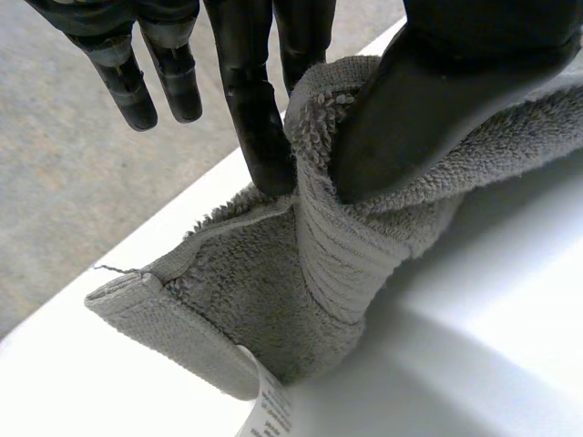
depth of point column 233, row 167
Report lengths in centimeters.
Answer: 61.1
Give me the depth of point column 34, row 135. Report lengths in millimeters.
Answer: 555
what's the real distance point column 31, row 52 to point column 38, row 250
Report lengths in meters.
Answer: 0.309
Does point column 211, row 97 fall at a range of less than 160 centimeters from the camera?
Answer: yes
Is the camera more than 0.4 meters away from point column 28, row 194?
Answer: yes
